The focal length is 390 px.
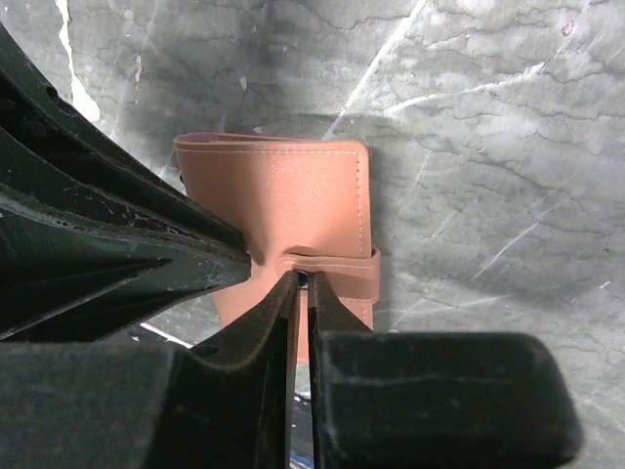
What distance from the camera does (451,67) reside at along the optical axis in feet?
0.380

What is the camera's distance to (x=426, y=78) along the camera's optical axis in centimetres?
12.0

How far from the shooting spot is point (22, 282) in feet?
0.354

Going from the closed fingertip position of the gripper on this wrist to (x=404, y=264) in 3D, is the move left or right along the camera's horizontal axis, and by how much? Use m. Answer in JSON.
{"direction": "right", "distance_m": 0.037}

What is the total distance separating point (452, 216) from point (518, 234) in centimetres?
2.3

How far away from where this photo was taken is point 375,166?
5.49 inches

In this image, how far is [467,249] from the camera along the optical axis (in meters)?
0.143

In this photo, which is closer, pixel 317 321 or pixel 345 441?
pixel 345 441

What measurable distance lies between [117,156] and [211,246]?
0.040 meters

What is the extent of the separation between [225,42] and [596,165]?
0.422ft

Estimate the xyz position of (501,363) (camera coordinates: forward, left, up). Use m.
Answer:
(0.032, -0.015, -0.011)

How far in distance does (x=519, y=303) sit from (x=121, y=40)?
18.6cm

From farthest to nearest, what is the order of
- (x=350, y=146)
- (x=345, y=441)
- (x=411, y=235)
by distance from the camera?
(x=411, y=235) → (x=350, y=146) → (x=345, y=441)

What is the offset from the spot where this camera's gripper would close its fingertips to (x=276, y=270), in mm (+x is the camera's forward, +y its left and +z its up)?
(8, 14, 1)

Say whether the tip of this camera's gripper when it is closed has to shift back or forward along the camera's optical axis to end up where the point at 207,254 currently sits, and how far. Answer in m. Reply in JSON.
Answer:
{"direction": "back", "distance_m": 0.021}

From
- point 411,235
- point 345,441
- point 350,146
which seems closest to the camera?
point 345,441

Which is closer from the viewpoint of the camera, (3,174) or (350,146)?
(3,174)

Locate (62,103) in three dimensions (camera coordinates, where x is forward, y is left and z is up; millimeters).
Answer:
(108, 73, 37)

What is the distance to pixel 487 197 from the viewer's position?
0.429ft

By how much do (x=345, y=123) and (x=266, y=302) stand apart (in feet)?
0.225

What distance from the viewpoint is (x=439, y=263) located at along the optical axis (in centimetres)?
14.9

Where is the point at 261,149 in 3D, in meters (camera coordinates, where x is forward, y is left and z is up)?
(0.132, 0.020, 0.028)

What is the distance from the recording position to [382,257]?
0.157 m

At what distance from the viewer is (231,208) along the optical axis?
0.492 ft

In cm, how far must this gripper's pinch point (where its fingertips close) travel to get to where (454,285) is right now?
5.7

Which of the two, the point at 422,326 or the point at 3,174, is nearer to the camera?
the point at 3,174

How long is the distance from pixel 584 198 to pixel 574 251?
0.020 m
